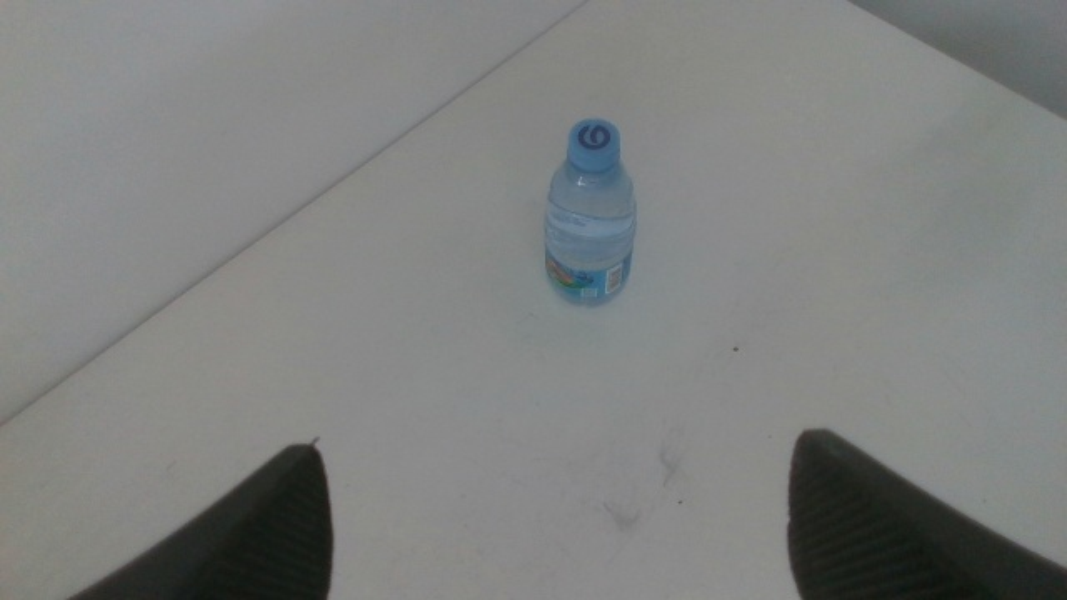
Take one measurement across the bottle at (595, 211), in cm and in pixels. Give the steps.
Physical span ≈ 5.8 cm
Edges: (547, 211), (634, 211)
Apparent span = 634 - 547 = 87 px
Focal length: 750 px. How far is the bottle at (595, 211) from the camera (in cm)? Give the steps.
Depth = focal length * physical span / apparent span = 750 * 5.8 / 87 = 50.0 cm
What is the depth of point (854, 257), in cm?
59.2
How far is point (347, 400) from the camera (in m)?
0.56
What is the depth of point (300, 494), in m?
0.11
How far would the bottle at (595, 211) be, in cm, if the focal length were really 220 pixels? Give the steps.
Depth = focal length * physical span / apparent span = 220 * 5.8 / 87 = 14.7 cm
